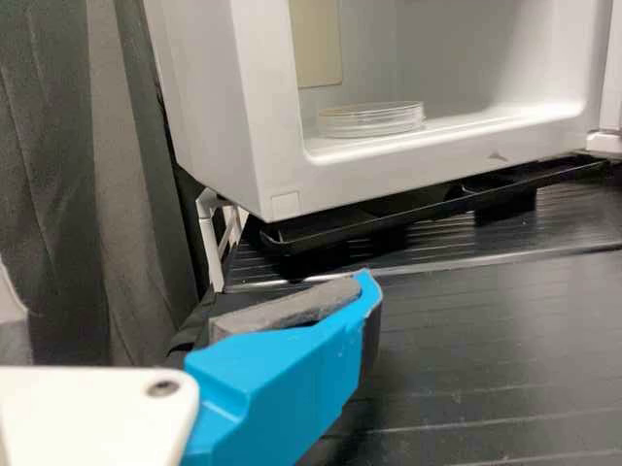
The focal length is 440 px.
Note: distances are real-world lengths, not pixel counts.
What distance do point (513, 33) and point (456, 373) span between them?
1.177 ft

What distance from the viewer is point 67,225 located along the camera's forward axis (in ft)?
2.236

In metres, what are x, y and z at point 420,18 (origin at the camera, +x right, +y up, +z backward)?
(0.133, 0.249, -0.520)

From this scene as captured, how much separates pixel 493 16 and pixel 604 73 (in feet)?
0.402

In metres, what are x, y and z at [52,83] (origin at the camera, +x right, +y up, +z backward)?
(-0.372, 0.213, -0.642)

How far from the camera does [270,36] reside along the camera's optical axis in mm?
253

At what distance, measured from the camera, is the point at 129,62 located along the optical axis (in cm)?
67.1

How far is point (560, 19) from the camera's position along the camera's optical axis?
36.8 centimetres

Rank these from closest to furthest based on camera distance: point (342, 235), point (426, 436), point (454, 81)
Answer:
point (426, 436)
point (342, 235)
point (454, 81)

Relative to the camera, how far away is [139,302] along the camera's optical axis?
775mm

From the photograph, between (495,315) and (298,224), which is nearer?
(495,315)

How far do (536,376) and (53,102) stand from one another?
705 millimetres

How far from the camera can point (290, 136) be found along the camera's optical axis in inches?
10.87

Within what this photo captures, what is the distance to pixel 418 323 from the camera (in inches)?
8.56

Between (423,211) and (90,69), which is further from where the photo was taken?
(90,69)

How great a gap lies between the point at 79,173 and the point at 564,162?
0.655m

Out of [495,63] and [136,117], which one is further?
[136,117]

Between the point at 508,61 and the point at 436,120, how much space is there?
0.295 ft

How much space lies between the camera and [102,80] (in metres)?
0.671

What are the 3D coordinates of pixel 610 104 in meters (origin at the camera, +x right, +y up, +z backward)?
(0.248, 0.103, -0.359)

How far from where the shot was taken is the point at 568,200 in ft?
1.182

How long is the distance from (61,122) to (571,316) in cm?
69.7

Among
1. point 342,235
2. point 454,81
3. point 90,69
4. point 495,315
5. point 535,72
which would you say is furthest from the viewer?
point 90,69
